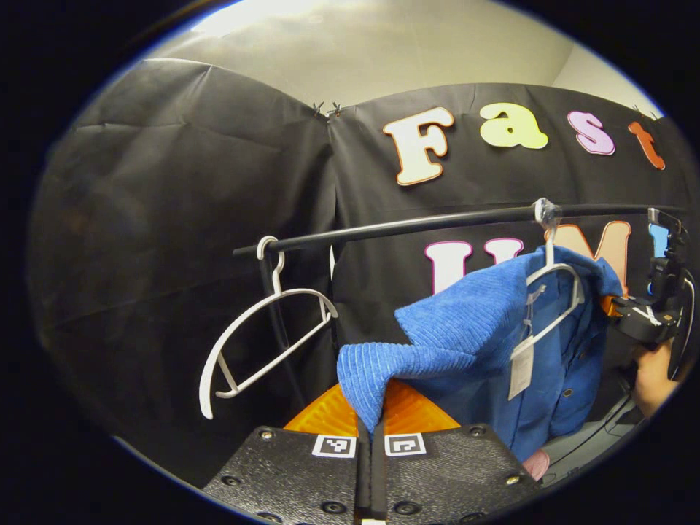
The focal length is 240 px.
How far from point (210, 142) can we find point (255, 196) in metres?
0.202

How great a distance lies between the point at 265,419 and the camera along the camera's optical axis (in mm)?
544

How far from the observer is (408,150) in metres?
0.748

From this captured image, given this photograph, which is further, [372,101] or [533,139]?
[372,101]

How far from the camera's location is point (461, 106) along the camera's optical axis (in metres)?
0.596

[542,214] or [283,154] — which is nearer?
[542,214]

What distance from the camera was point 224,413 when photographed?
0.417 meters

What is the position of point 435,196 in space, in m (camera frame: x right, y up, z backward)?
(0.286, 0.256, -0.722)

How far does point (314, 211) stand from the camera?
0.757 m

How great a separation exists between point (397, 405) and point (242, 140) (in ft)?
2.181

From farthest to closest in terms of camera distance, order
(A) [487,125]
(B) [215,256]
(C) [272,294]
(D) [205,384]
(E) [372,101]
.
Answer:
1. (E) [372,101]
2. (A) [487,125]
3. (B) [215,256]
4. (C) [272,294]
5. (D) [205,384]

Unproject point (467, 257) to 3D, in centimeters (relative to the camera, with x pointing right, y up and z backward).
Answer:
(37.8, 2.2, -68.3)

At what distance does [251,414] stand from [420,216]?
0.908 metres

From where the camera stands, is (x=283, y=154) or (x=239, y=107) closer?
(x=239, y=107)

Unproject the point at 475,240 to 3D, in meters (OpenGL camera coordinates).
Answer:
(0.401, 0.083, -0.666)

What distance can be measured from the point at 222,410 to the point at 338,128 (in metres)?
1.226

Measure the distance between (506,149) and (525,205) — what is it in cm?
22.2

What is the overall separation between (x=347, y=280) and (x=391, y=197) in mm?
386

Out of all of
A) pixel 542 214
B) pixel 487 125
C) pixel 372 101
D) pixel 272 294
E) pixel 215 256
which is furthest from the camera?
pixel 372 101

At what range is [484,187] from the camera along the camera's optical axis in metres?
0.622

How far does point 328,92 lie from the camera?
0.881 m

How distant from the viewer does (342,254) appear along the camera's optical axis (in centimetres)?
87.1

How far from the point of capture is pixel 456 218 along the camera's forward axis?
0.234 meters
